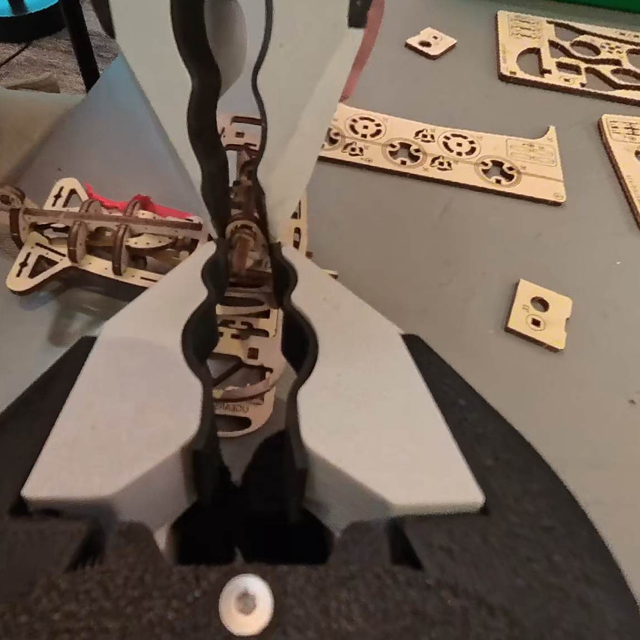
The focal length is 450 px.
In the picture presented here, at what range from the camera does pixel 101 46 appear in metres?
1.336

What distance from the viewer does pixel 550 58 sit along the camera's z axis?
32.6 centimetres

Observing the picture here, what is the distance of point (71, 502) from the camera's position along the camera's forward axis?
61 mm

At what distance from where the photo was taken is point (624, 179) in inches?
10.79

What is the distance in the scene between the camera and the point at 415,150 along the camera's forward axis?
264 mm

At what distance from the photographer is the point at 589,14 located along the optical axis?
14.81 inches

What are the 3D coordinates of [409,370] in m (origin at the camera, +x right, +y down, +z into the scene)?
(0.016, 0.009, 0.091)

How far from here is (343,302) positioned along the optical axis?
0.107 m

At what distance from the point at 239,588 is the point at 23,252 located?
0.160m

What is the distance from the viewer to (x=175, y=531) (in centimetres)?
15.1

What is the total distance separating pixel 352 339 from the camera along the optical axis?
9.6 centimetres

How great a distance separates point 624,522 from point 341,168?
0.196 m

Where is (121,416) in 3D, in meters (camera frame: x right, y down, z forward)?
(-0.034, 0.016, 0.073)

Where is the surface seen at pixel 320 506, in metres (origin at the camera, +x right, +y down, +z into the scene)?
(-0.001, 0.029, 0.074)
